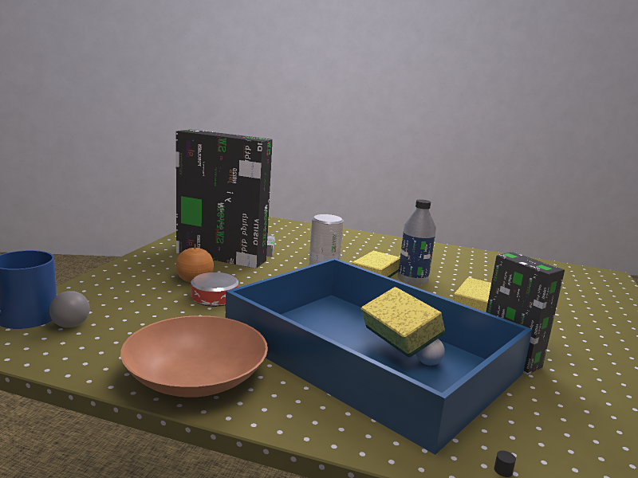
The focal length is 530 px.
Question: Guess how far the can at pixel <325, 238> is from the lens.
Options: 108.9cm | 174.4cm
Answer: 108.9cm

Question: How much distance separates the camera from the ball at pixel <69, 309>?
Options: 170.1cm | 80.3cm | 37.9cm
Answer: 80.3cm

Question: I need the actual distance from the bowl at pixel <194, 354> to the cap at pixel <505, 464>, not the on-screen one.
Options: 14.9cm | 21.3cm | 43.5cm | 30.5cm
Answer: 43.5cm

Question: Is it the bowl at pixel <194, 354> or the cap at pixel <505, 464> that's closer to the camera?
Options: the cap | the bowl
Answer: the cap

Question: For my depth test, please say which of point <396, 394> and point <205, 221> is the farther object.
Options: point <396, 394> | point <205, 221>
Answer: point <205, 221>

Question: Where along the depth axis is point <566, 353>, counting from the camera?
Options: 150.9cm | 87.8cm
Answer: 87.8cm

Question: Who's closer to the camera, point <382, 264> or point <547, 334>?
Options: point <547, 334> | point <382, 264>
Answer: point <547, 334>

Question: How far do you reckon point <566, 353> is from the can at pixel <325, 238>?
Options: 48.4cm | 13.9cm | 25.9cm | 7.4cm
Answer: 48.4cm

